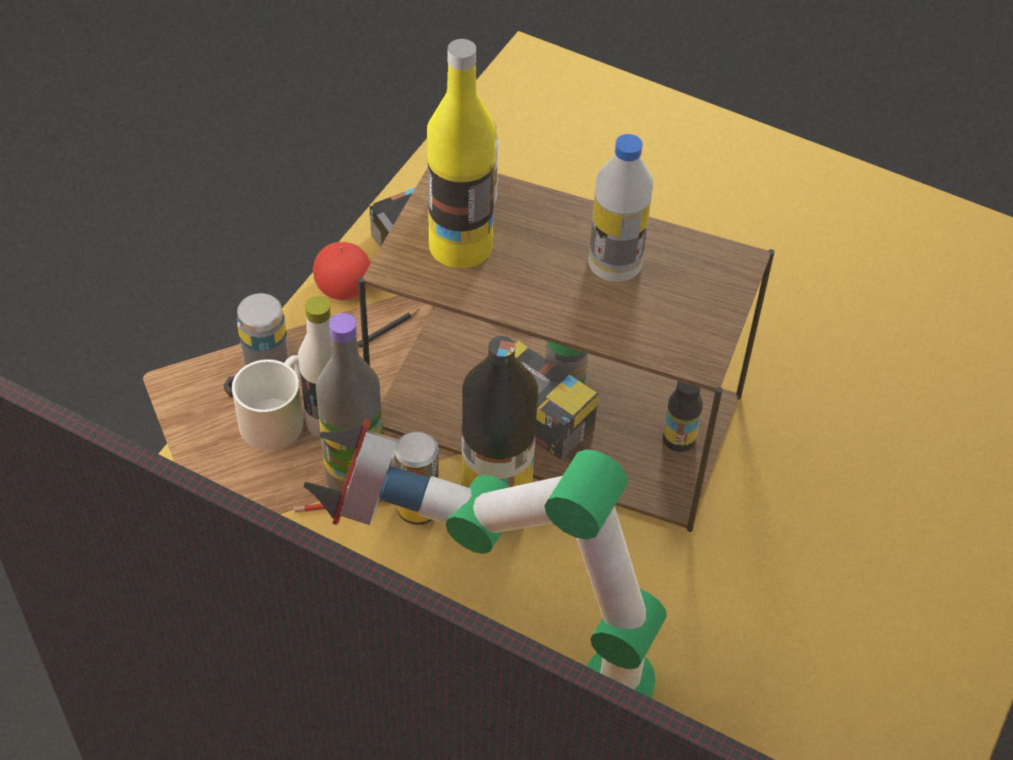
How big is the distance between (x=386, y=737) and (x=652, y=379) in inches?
27.81

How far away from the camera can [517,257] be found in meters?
1.92

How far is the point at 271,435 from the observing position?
206.7 centimetres

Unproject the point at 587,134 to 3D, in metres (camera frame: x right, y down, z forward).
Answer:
(0.123, -0.375, 2.475)

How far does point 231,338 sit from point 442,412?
1.09 meters

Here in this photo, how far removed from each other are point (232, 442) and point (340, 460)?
191mm

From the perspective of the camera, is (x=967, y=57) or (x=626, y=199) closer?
(x=626, y=199)

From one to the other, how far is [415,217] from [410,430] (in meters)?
0.30

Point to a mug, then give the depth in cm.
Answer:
(268, 403), 213.3 cm

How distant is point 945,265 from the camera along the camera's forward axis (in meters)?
2.33

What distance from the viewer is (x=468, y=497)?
6.043 ft

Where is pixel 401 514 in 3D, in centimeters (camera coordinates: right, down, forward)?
(-13.1, 16.8, 201.9)

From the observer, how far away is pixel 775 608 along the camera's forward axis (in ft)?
6.45

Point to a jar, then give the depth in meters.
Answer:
(262, 328), 2.098 meters

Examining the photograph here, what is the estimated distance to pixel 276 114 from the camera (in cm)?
350.4

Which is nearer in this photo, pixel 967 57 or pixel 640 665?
pixel 640 665

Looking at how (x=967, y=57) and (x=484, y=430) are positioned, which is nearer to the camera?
(x=484, y=430)

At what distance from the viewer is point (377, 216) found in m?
2.27

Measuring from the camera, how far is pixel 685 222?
2.37 metres
